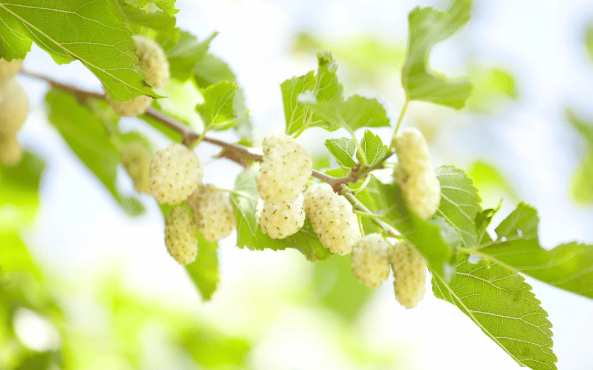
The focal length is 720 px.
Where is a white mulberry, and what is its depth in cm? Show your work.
Position in the image: (416, 173)
Opposite edges: (406, 130), (428, 217)
Apparent span = sqrt((428 - 406)**2 + (217 - 130)**2) = 90 px
Actual span ~ 2.5 cm
Depth = focal length * actual span / apparent span = 720 * 2.5 / 90 = 20.0 cm
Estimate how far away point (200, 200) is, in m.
0.254
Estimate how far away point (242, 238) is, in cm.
25.5
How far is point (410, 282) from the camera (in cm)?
21.8
